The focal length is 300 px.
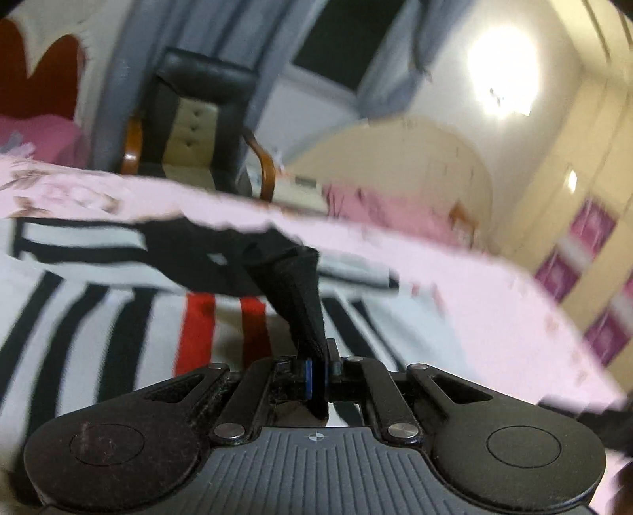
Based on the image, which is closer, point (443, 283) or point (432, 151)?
point (443, 283)

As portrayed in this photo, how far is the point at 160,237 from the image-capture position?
201 millimetres

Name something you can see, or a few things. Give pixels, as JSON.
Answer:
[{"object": "black trim band", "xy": [128, 336]}]

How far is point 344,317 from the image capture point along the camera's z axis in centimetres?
23.0

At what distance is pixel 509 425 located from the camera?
5.5cm

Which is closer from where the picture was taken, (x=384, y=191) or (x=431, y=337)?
(x=431, y=337)

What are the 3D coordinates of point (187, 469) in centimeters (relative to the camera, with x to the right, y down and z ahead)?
(-2.6, 3.9, 4.7)

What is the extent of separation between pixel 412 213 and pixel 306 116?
3.003 ft

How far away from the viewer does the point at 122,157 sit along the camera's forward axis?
26.59 inches

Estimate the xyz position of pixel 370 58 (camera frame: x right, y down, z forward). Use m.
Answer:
(0.303, -1.224, 1.332)

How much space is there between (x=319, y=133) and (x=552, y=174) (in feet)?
7.61

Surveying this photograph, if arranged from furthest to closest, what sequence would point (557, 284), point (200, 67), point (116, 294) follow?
point (557, 284)
point (200, 67)
point (116, 294)

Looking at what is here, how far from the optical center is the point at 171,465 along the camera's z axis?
4.7 centimetres

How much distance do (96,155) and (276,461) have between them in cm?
151.1

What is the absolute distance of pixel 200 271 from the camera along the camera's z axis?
19.7 centimetres

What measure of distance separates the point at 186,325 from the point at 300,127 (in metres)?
1.55

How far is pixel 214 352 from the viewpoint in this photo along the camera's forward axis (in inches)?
6.19

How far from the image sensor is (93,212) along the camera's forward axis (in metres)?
0.18
